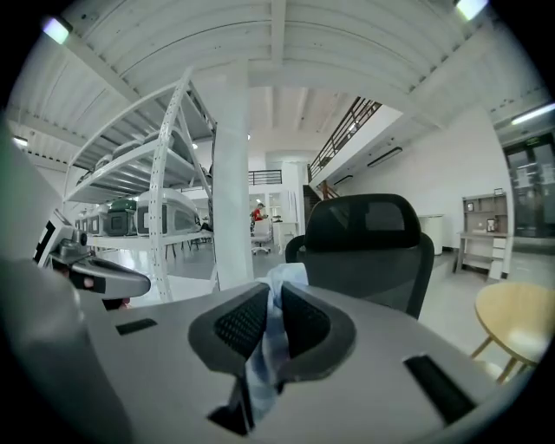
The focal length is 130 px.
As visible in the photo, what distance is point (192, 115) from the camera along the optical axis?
2.228 ft

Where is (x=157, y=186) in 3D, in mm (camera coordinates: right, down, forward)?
(-466, -127, 392)

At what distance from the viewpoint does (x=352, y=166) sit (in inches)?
160.02

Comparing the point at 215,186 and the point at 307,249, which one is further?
the point at 215,186

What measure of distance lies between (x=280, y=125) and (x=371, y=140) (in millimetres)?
5680

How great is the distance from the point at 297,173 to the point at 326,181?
268.4 centimetres

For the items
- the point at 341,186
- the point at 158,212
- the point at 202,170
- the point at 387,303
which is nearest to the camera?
the point at 387,303

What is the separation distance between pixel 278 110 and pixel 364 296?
7218mm

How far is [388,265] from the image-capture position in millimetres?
325

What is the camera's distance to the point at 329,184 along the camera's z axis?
5317 millimetres

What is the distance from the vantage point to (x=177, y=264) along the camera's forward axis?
250.0 cm

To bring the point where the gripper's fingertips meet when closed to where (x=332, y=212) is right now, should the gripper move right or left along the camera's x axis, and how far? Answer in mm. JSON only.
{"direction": "right", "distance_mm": 178}

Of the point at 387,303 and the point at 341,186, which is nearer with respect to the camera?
the point at 387,303

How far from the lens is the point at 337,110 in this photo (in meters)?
4.80

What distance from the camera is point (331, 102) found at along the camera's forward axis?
437.9 cm

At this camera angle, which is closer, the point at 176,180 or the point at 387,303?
the point at 387,303

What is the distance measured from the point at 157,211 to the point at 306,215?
2682mm

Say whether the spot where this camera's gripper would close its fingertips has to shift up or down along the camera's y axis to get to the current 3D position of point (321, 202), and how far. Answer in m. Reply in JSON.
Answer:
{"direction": "up", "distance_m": 0.110}

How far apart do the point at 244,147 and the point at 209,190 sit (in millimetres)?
428

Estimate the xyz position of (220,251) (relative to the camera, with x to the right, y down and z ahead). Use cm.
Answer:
(-39.6, 22.4, 84.9)

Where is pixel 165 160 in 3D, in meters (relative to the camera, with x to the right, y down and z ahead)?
(-0.469, -0.245, 0.416)

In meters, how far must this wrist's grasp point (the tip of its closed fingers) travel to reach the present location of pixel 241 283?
0.87

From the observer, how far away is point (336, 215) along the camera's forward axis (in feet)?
1.27

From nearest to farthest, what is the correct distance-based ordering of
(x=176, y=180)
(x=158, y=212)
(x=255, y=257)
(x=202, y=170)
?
(x=158, y=212)
(x=202, y=170)
(x=176, y=180)
(x=255, y=257)

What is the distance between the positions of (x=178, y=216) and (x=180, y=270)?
7.799 feet

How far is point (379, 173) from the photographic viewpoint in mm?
3260

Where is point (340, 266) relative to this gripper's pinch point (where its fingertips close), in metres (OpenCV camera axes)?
(0.213, 0.102, 0.287)
